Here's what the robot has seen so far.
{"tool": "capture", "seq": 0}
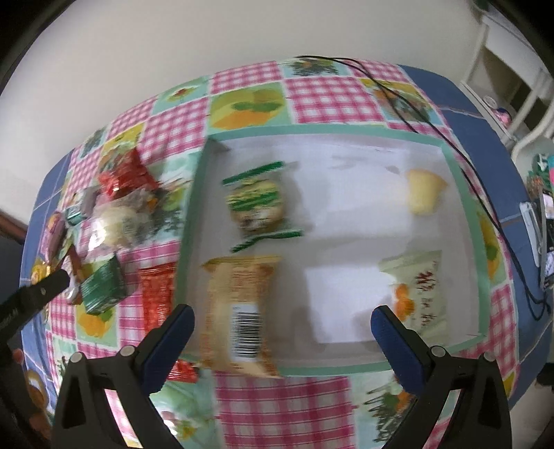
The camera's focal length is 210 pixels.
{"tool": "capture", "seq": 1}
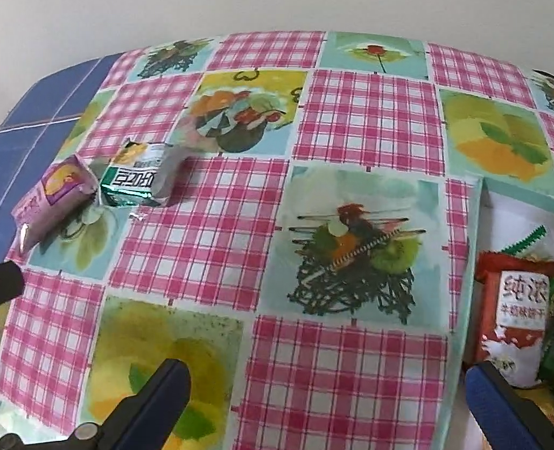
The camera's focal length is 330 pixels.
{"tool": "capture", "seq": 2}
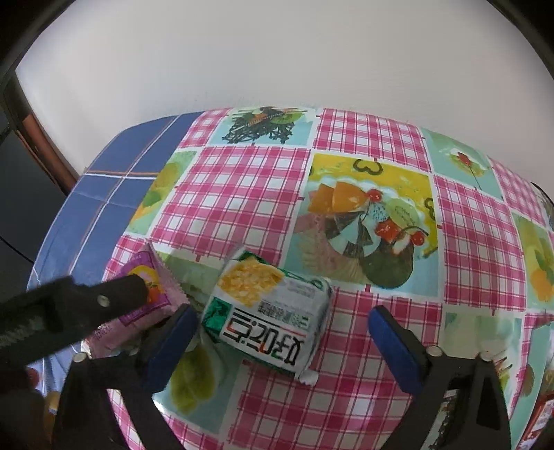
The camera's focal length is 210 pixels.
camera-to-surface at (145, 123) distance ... 12.5 inches
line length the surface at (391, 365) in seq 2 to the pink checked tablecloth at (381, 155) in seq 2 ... 7.0 inches
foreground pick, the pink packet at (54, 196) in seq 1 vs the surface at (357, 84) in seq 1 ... the pink packet at (54, 196) in seq 1
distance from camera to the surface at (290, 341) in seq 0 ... 6.6 inches
